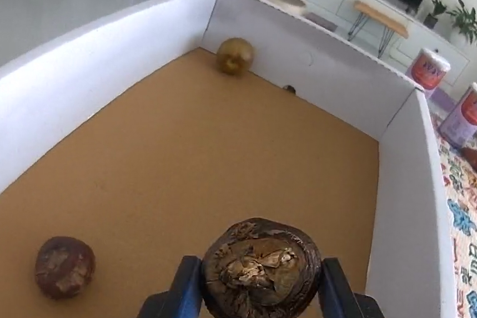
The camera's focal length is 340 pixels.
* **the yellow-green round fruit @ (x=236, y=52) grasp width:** 45 mm
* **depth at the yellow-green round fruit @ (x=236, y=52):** 396 mm
